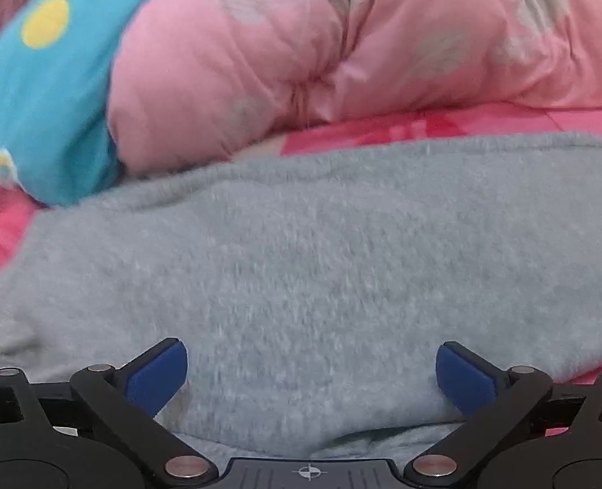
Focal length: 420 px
Ranking the point at column 361, row 305 and the point at column 13, row 216 by distance from the camera, which comes out farther? The point at column 13, row 216.
Depth to the point at column 314, row 104, please. I need it in centimeters. Approx. 35.9 cm.
How far is the point at column 204, row 160 from me, looking through this camera? I need it in centimeters. Approx. 34.6 cm.
Determine the distance from the point at column 490, row 247 to the point at column 361, row 305. I need it in centimeters. Approx. 8.0 cm.
Can you estimate how far the point at column 204, row 160 is from the point at column 314, row 104? I need it in centimeters. Approx. 10.9 cm.
i need the depth for the point at column 373, row 161
I need it in centimeters. Approx. 30.3 cm.
